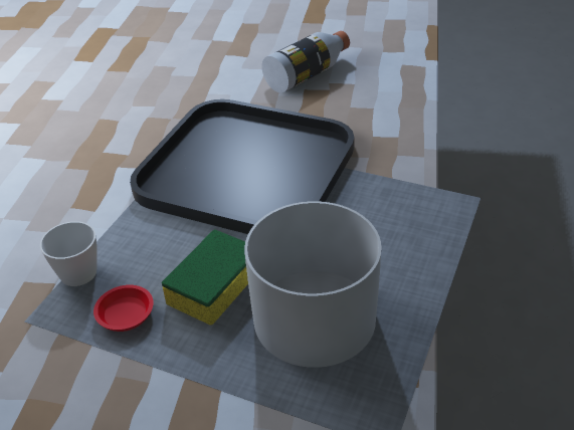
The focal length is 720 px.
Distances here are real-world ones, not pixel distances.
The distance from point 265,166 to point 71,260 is 287 millimeters.
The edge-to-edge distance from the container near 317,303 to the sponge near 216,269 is 21 millimeters.
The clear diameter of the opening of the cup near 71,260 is 55 millimeters.
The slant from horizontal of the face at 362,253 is 89 deg.
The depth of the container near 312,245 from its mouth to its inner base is 95 millimeters.
